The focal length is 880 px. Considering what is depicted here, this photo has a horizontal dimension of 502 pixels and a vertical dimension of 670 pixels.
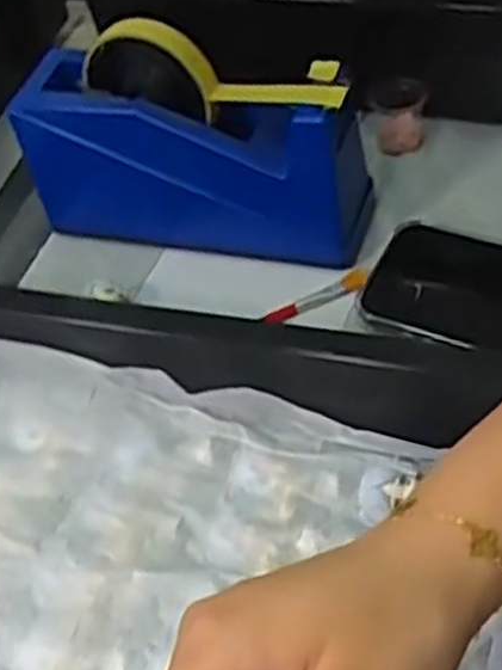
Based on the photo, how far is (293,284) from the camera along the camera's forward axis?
21.27 inches

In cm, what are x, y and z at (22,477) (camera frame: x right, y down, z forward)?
(-11.3, 7.0, 42.9)

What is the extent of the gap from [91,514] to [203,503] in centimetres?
5.3

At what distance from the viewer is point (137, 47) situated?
49.4 cm

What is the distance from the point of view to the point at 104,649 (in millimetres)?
366

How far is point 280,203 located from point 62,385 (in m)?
0.159

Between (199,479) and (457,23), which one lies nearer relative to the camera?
(199,479)

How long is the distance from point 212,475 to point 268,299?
160 millimetres

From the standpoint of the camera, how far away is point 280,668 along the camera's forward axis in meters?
0.219

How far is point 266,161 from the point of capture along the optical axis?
487 millimetres

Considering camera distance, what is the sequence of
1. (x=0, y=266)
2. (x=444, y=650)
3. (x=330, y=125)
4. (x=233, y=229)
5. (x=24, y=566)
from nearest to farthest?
(x=444, y=650) → (x=24, y=566) → (x=330, y=125) → (x=233, y=229) → (x=0, y=266)

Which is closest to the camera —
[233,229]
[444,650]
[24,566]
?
[444,650]

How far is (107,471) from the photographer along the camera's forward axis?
41.9 centimetres

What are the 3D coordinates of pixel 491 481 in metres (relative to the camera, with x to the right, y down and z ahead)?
(0.071, 0.043, 0.259)

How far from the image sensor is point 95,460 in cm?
42.6

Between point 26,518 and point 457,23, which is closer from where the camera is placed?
point 26,518

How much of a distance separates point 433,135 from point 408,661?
0.435 meters

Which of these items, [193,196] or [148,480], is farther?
[193,196]

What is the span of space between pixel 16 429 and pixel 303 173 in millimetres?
204

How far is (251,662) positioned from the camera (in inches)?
8.59

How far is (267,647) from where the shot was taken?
0.721 feet

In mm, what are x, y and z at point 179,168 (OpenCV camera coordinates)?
(-41, -93, 508)

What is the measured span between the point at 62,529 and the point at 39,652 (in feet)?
0.191
